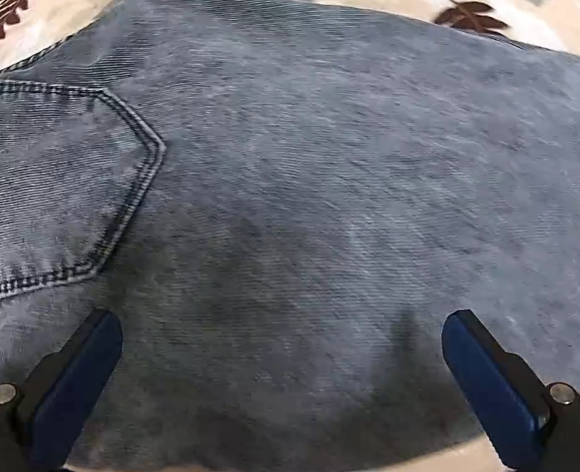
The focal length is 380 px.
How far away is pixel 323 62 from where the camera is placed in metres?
0.17

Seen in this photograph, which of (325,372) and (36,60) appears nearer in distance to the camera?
(325,372)

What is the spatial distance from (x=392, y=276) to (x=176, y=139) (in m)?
0.10

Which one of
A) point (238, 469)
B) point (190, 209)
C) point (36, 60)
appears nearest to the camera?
point (238, 469)

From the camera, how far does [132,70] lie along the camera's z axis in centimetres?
16.4

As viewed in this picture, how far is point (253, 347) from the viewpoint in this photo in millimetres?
126

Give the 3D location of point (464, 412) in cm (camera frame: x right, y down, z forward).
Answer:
(6.6, 6.8, 12.2)

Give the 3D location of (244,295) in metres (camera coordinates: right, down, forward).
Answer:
(-0.016, 0.021, 0.131)

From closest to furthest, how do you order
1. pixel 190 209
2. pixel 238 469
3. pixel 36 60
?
pixel 238 469 → pixel 190 209 → pixel 36 60

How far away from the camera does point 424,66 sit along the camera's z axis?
166 mm

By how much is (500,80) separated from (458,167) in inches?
2.54

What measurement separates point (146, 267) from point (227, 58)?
10.4cm

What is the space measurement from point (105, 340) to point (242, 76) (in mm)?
126

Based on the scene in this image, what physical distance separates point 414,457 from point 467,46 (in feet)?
0.64

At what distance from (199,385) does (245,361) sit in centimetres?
1.8

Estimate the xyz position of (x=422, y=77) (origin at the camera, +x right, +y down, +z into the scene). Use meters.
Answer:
(0.065, -0.076, 0.165)

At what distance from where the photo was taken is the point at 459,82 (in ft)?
0.53

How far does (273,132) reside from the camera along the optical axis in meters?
0.15

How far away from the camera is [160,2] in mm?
171

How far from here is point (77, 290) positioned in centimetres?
12.8

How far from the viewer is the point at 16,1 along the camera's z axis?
0.23 metres

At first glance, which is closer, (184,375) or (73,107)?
(184,375)

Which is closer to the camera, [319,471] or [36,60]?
[319,471]
